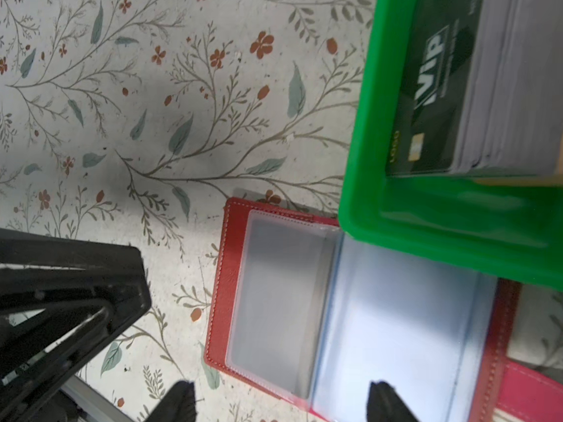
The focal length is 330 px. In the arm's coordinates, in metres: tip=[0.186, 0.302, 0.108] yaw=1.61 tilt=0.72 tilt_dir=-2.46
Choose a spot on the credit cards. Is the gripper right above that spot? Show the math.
Credit cards: at (467, 90)
Going straight down, the gripper lands at: (358, 328)
Error right in the image ≈ 0.053 m
Error up in the image ≈ 0.092 m
Image right, in the arm's axes = (cos(yaw), sin(yaw)) = (cos(1.61), sin(1.61)) = (-0.039, 0.999)
Image up, in the arm's axes = (-sin(yaw), cos(yaw)) = (-0.999, -0.039)
Move = error right × image right + error up × image up = 0.053 × (-0.039, 0.999) + 0.092 × (-0.999, -0.039) = (-0.094, 0.049) m
New position = tip + move = (0.186, 0.302) + (-0.094, 0.049) = (0.092, 0.351) m
Distance to move = √((-0.094)² + 0.049²) = 0.106 m
Lined up (within 0.02 m)? 0.106 ≥ 0.02, so no
